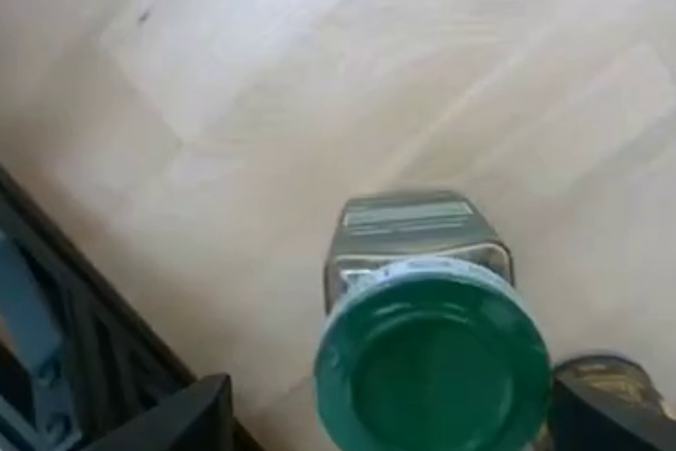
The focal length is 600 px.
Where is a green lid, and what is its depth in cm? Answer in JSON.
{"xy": [431, 366], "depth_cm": 10.9}
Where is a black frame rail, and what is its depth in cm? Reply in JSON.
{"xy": [48, 394], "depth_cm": 18.6}
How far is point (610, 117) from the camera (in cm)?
19.1
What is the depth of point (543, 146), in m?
0.196
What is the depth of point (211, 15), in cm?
19.3
